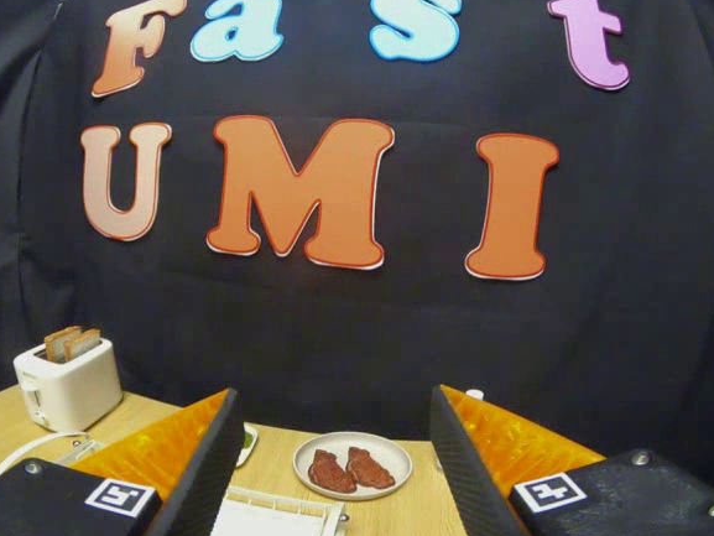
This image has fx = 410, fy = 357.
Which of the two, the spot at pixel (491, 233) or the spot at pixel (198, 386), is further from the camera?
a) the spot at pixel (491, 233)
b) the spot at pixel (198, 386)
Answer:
b)
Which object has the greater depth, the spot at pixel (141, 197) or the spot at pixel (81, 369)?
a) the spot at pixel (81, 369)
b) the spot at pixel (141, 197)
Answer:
b)
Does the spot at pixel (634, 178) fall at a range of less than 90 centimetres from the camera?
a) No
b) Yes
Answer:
b)
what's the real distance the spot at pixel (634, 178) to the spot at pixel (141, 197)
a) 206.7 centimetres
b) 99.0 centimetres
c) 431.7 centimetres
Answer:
b)
